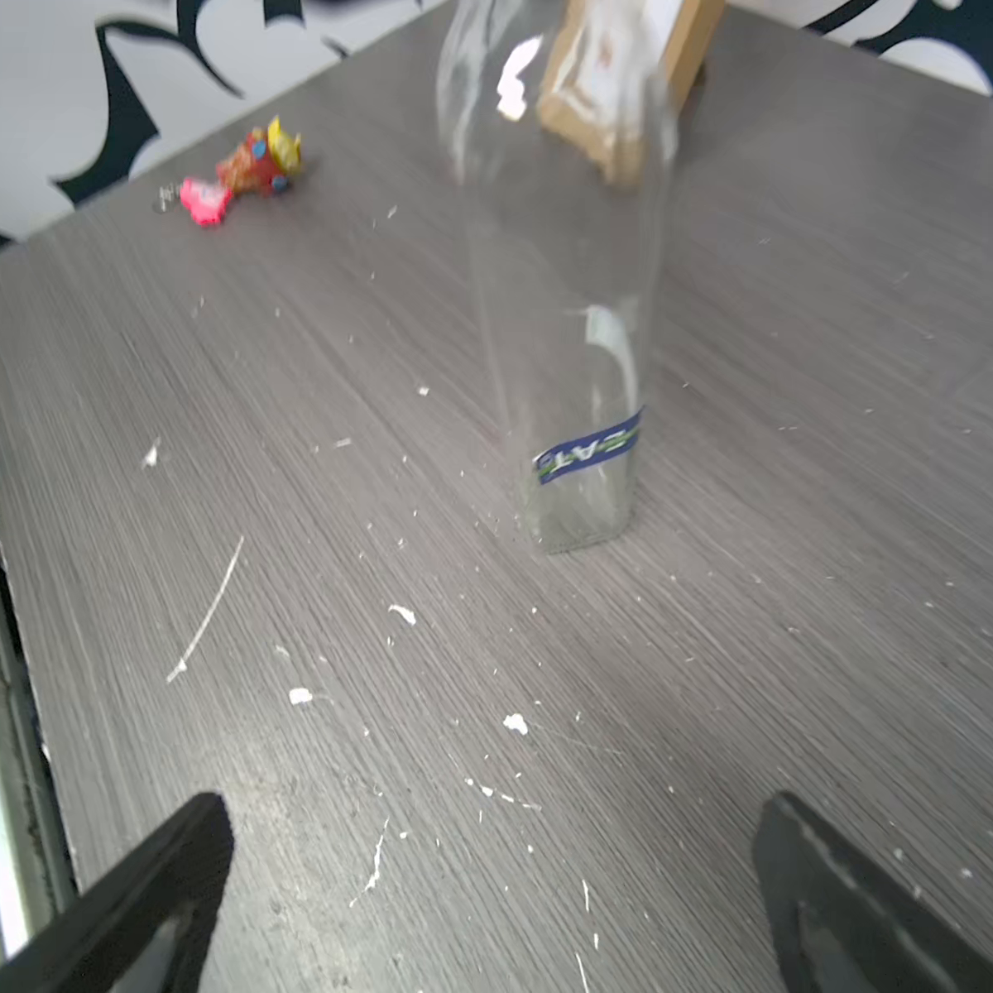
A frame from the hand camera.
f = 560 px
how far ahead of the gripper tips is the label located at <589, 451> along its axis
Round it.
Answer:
The label located at <589, 451>: 14 cm.
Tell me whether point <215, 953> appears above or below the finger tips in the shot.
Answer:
Point <215, 953> appears below the finger tips in the shot.
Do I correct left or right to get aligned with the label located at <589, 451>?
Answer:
Confirmed: right.
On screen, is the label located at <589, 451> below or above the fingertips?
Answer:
The label located at <589, 451> appears above the fingertips in the 2D image.
